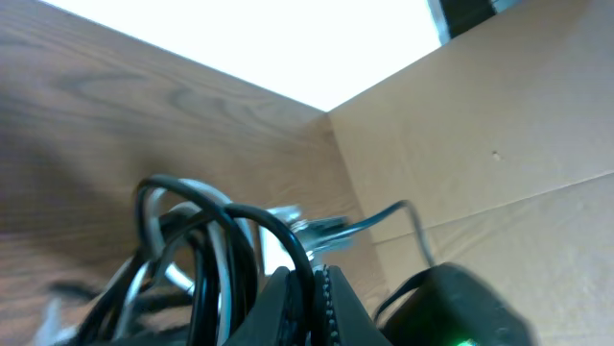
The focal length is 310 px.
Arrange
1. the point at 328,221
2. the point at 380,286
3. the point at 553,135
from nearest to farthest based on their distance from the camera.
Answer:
the point at 328,221 < the point at 553,135 < the point at 380,286

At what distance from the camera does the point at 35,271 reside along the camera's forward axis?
25.7cm

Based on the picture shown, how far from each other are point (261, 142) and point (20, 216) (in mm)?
387

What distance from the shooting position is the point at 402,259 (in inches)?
32.81

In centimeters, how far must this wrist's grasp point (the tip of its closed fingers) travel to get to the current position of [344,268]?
62.8

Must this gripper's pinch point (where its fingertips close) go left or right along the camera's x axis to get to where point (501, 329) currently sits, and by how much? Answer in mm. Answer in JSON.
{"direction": "right", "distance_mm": 99}

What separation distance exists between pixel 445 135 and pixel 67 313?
78.3 cm

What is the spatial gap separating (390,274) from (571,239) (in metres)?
0.408

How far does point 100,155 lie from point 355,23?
47.8cm

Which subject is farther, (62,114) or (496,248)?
(496,248)

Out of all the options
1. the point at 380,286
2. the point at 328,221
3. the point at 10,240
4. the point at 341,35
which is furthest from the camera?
the point at 380,286

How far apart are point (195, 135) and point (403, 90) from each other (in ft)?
1.916

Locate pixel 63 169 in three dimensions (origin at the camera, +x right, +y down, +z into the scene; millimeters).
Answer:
(-240, -4, 301)

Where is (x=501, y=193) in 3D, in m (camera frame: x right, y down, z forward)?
(0.444, 0.047, 0.716)

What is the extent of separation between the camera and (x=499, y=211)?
28.24 inches

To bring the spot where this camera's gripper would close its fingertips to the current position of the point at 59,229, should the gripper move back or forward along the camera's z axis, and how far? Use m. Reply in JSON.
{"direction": "forward", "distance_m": 0.185}

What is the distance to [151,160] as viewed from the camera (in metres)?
0.387

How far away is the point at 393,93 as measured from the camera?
0.846m

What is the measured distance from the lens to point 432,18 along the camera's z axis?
2.172 feet

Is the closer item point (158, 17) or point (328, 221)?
point (328, 221)

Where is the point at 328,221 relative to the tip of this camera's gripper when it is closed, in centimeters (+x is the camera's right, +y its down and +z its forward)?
(1.3, -0.4, 9.8)

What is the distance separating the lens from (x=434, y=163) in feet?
2.600

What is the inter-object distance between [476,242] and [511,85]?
0.374 meters

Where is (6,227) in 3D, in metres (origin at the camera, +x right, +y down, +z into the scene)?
(-0.247, 0.044, 0.252)

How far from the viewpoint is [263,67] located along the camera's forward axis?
2.046 ft

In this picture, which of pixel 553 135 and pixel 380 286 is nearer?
pixel 553 135

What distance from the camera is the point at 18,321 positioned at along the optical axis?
238 millimetres
